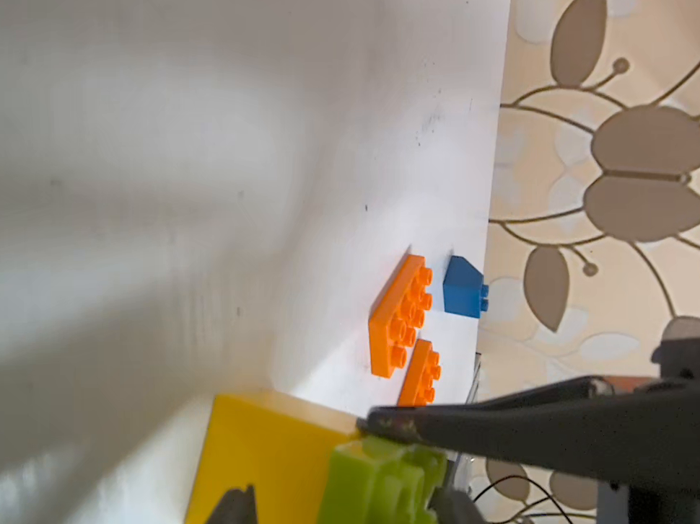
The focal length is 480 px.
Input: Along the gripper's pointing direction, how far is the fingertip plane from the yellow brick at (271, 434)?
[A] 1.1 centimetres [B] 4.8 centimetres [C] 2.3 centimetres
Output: C
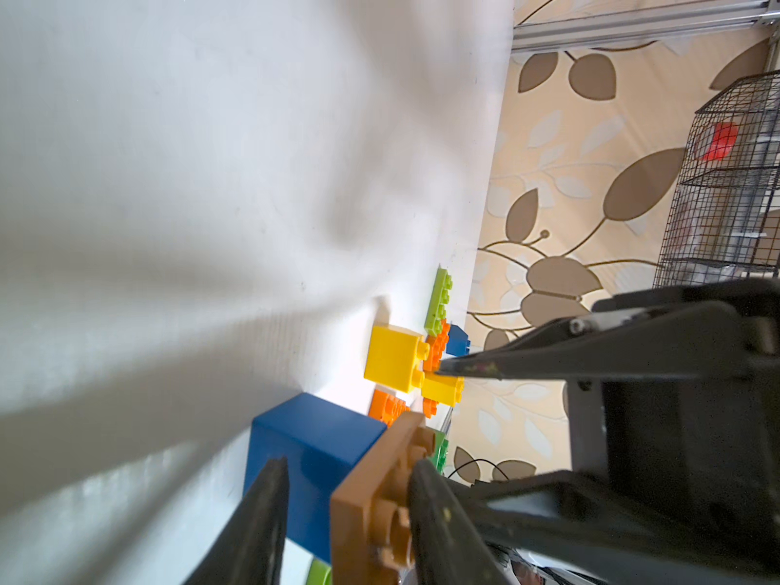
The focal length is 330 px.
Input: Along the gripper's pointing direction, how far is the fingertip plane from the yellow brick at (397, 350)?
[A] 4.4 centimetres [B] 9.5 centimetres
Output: B
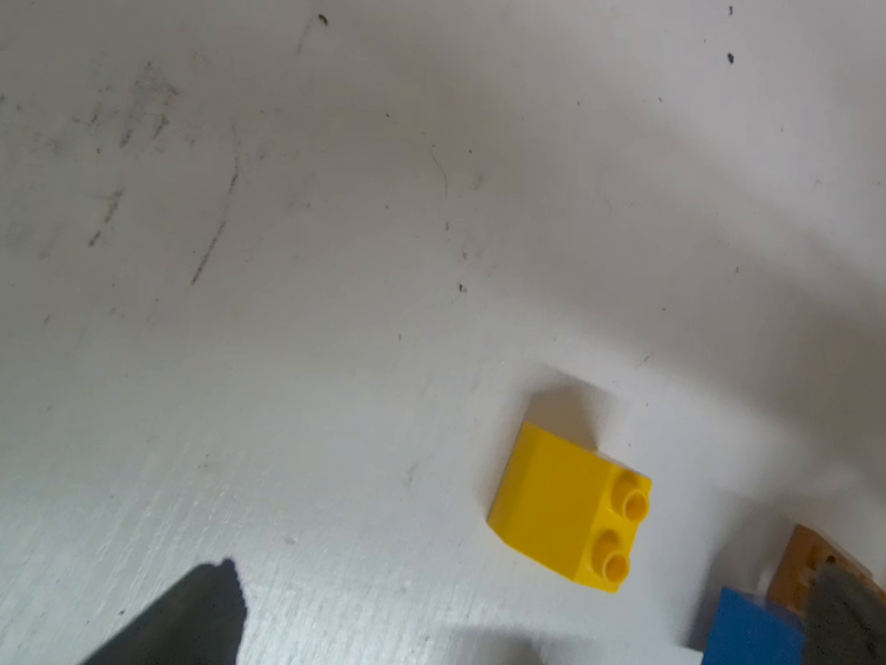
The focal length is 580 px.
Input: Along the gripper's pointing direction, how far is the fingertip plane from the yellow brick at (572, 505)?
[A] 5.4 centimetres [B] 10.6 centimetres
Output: A
